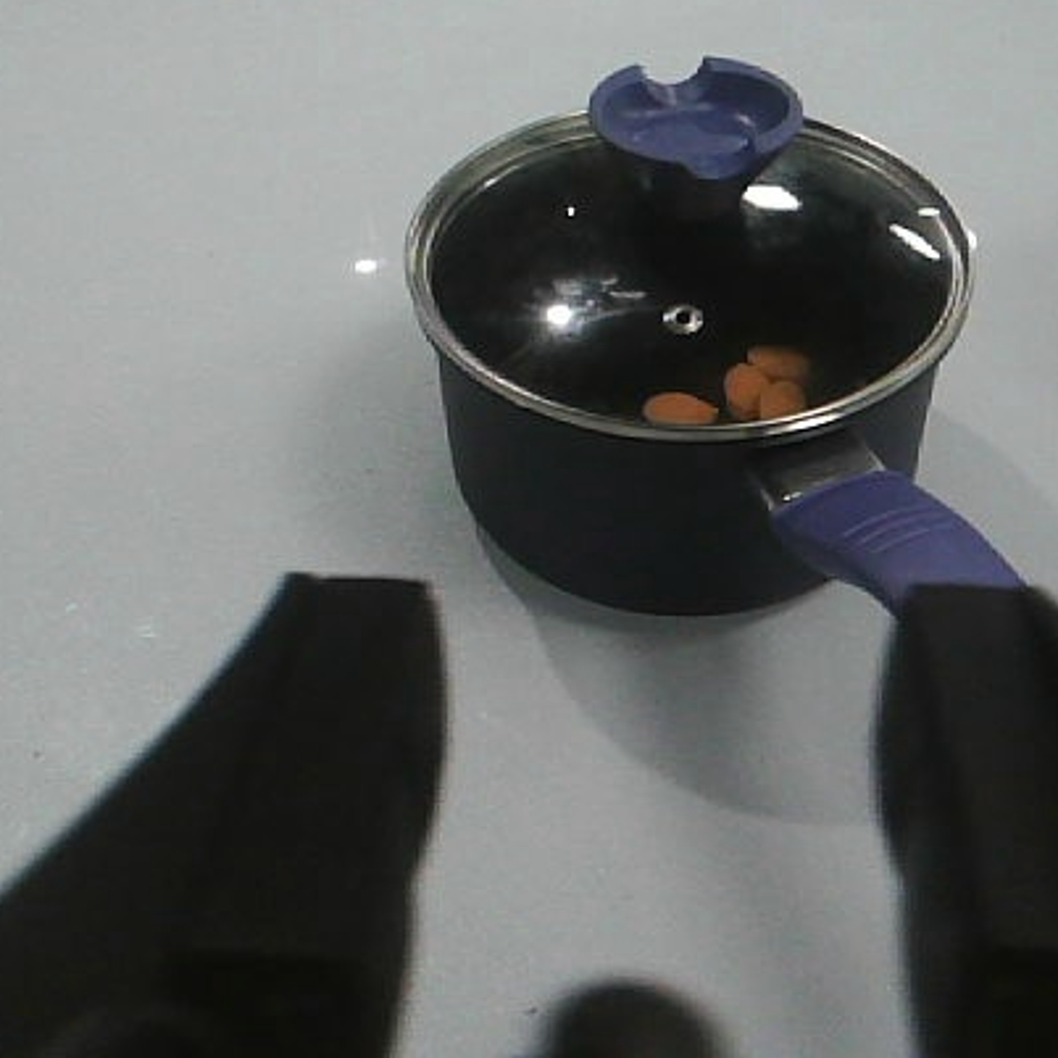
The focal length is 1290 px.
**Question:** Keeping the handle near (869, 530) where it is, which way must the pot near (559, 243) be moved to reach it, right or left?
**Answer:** Right.

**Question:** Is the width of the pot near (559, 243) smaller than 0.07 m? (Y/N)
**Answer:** N.

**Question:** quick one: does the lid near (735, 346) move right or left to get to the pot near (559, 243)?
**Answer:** Left.

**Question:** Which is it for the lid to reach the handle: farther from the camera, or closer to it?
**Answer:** Closer.

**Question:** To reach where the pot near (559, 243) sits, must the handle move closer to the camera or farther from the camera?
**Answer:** Farther.

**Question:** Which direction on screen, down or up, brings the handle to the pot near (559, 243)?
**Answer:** Up.

